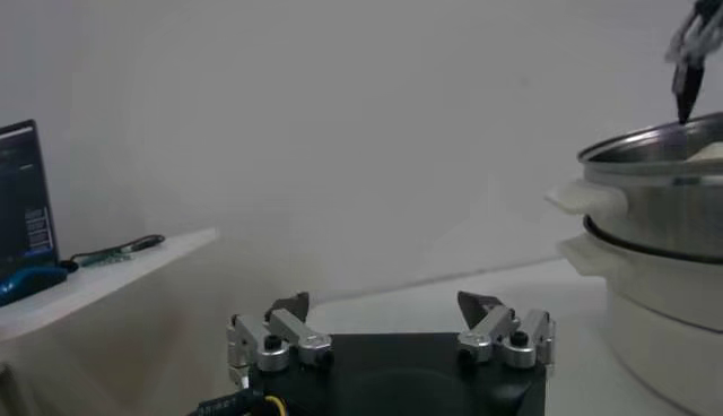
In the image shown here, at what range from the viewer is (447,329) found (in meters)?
0.534

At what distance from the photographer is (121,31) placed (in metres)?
0.706

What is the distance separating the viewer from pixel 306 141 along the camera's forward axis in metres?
0.698

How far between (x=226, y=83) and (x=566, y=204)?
2.026ft

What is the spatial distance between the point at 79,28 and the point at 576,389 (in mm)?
991

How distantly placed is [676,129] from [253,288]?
731 mm

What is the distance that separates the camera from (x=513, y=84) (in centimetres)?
62.6

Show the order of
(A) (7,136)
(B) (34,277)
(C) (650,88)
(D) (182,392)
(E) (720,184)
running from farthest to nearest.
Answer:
(D) (182,392), (A) (7,136), (C) (650,88), (B) (34,277), (E) (720,184)

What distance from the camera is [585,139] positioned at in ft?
2.059

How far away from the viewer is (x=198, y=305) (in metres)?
0.811

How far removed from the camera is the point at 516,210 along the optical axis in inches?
26.33

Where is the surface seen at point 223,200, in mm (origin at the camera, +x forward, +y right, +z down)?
(748, -279, -27)

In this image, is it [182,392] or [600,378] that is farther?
[182,392]

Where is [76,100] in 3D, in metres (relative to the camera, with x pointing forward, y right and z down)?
(0.751, -0.581, -0.232)

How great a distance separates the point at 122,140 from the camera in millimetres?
754

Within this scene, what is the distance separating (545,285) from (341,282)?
0.368 meters

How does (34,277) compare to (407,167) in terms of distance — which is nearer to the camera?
(34,277)

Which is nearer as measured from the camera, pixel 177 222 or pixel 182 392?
pixel 177 222

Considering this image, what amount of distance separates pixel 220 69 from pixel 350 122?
0.869ft

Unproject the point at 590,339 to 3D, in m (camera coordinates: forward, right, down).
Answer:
(0.427, 0.264, 0.145)

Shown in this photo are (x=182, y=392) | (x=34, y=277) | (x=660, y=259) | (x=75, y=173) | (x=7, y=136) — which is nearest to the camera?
(x=660, y=259)

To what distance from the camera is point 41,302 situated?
39.0 cm

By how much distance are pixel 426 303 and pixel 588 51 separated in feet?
1.607
